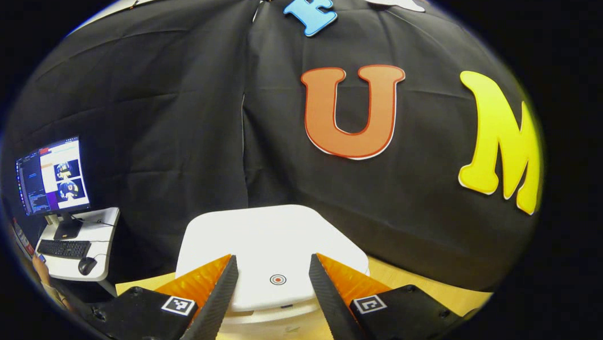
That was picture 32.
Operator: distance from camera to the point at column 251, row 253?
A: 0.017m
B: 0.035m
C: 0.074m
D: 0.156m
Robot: D
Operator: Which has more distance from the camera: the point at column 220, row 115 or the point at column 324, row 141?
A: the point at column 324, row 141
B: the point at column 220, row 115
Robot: B
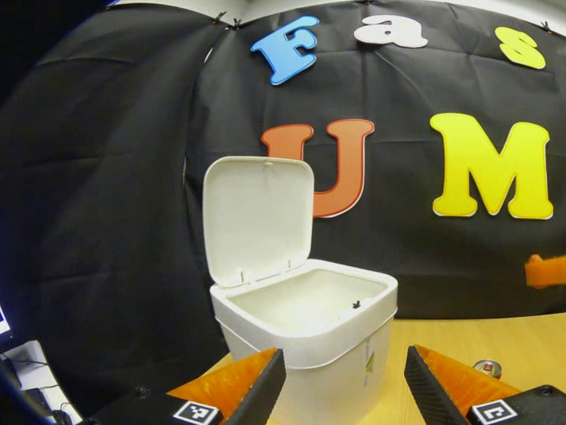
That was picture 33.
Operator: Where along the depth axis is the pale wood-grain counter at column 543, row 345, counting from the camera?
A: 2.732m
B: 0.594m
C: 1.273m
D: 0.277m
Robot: D
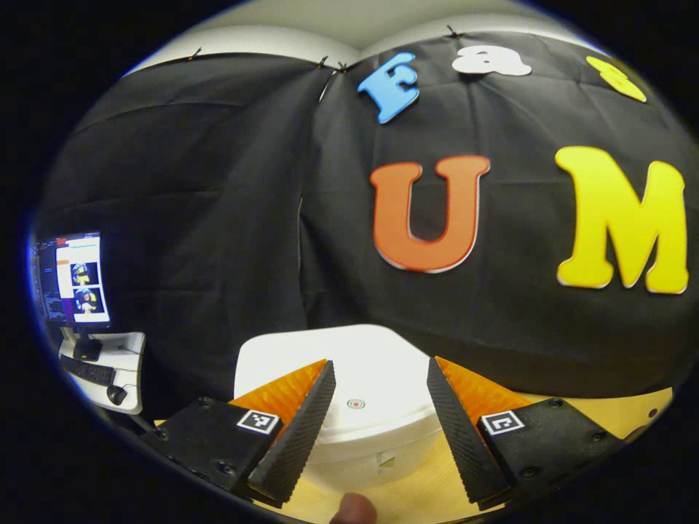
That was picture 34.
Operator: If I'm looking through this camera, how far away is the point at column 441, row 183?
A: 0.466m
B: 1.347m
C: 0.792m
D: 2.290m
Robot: A
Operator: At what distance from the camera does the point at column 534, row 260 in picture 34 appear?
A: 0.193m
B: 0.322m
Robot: B
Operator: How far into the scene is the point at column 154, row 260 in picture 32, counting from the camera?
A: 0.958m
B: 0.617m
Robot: B
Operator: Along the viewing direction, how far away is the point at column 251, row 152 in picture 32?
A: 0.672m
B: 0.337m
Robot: A
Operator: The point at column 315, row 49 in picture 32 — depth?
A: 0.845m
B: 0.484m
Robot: B
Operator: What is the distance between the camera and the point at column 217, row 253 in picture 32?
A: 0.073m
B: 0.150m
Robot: B
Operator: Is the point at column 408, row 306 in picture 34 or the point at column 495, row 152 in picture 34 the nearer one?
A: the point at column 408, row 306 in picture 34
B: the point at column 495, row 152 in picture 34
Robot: B
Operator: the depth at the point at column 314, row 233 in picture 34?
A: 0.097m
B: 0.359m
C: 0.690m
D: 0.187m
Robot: C
